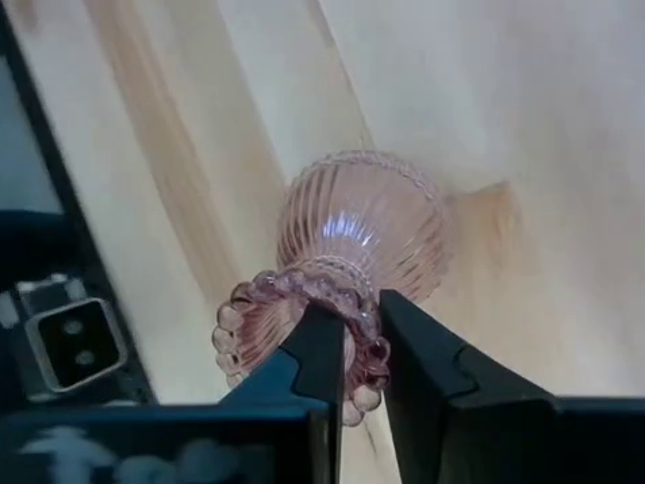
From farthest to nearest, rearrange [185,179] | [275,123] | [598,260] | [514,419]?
[185,179] > [275,123] > [598,260] > [514,419]

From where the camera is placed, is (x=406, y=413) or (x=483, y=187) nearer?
(x=406, y=413)

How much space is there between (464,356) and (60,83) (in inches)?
11.26

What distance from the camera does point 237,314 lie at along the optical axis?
4.08 inches

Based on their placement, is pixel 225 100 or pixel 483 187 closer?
pixel 483 187

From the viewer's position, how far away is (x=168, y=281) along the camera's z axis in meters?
0.250

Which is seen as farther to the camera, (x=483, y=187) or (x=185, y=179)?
(x=185, y=179)

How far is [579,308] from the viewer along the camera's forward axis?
0.521 feet

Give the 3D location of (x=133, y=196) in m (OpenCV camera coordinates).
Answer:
(-0.108, -0.026, 0.251)

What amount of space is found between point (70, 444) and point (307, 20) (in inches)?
7.40

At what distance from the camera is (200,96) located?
8.56 inches

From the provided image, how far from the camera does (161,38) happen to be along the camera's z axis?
0.222 m

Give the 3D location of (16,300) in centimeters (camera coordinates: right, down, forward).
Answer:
(-16.8, 3.2, 24.1)

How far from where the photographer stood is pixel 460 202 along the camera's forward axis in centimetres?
17.1

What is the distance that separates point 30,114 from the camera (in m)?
0.280

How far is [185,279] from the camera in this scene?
0.799 feet

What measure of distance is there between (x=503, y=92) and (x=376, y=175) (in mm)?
54

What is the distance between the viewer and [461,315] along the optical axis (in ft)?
0.587

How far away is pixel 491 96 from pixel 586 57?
0.103ft

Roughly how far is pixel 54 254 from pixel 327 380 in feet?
0.861

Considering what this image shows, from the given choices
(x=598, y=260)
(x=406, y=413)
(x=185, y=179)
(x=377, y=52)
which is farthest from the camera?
(x=185, y=179)

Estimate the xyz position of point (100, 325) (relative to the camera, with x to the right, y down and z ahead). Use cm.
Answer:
(-12.9, 4.8, 25.6)

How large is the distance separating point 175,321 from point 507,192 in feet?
0.621
